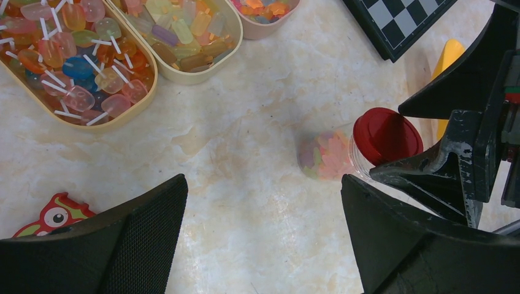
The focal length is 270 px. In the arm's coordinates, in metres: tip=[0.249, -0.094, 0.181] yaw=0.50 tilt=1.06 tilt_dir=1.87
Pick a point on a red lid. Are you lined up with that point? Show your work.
Red lid: at (387, 138)
Going straight down, the gripper lands at: (214, 185)
Gap right in the image ≈ 0.128 m
Gap up in the image ≈ 0.041 m
Image right, in the arm's axes = (cos(yaw), sin(yaw)) = (cos(0.50), sin(0.50)) = (0.878, 0.479)
Image up, in the arm's axes = (-sin(yaw), cos(yaw)) = (-0.479, 0.878)
Move = gap right × image right + gap up × image up = 0.128 × (0.878, 0.479) + 0.041 × (-0.479, 0.878) = (0.093, 0.097) m
Target = tip + move = (0.249, -0.094) + (0.093, 0.097) = (0.342, 0.003) m
Length of the move = √(0.093² + 0.097²) = 0.134 m
Lined up (within 0.02 m)? 0.134 ≥ 0.02, so no
